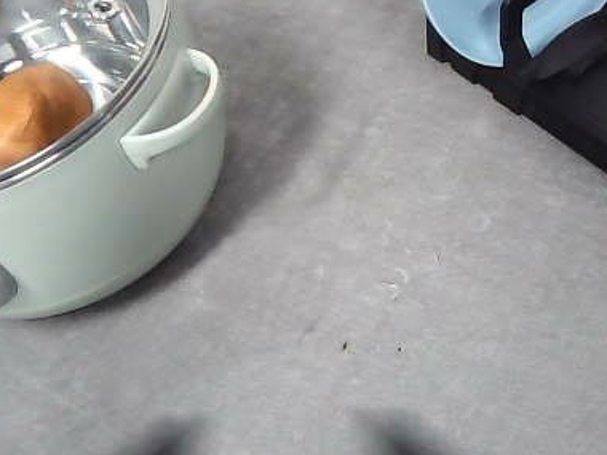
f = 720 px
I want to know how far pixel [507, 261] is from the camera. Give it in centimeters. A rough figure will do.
44 centimeters.
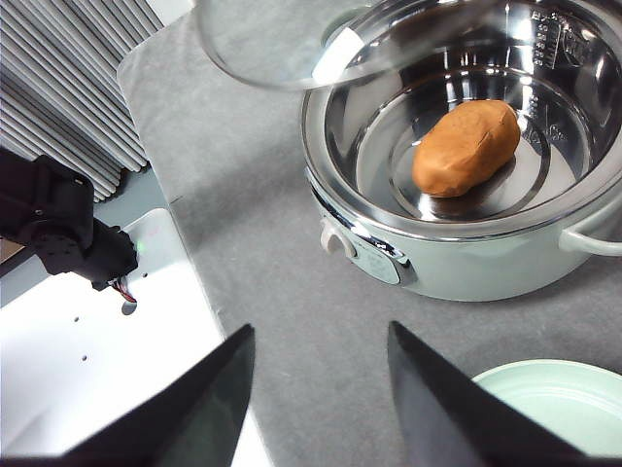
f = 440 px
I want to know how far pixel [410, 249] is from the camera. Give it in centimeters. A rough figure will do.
29 centimeters.
